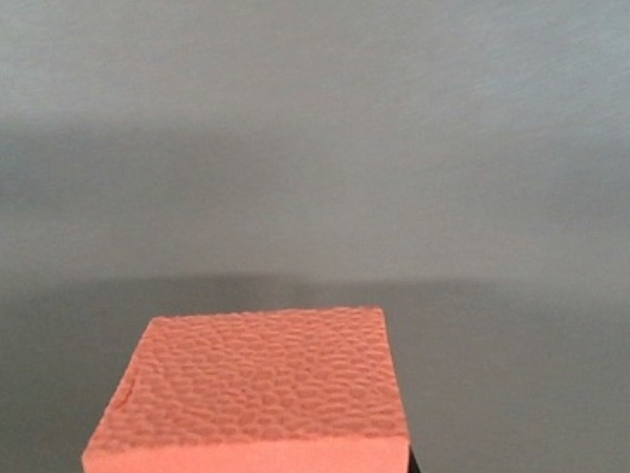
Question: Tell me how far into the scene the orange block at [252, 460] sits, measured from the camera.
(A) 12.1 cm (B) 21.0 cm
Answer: A

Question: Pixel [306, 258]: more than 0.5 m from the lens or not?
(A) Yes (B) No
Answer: B

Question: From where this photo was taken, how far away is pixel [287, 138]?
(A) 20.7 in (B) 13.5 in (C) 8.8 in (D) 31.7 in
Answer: C

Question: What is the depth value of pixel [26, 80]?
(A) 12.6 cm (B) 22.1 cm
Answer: B

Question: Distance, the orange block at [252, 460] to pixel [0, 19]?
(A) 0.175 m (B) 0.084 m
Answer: A

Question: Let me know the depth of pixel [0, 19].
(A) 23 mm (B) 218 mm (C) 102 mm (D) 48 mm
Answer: B

